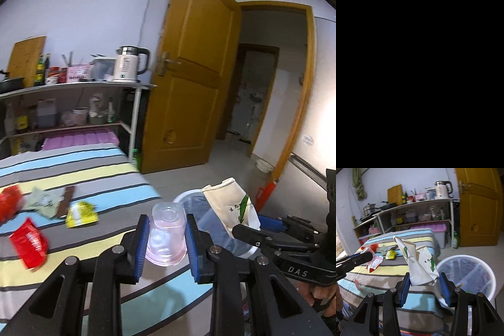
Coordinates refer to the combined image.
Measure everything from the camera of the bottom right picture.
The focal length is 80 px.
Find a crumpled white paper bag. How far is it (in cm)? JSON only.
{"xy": [421, 261], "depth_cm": 11.0}
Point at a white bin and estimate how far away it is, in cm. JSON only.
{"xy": [488, 271], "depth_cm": 23.2}
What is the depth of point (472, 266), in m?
0.310
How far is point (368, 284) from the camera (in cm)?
21.4
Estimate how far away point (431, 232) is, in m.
0.473
